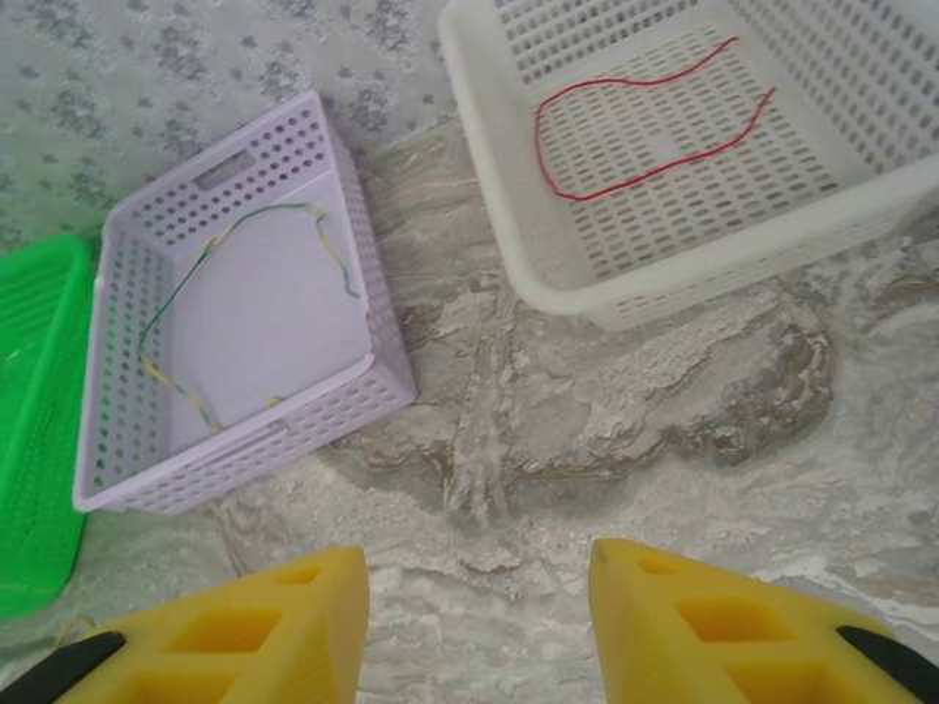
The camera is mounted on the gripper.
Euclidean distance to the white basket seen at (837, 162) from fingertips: 41.8 cm
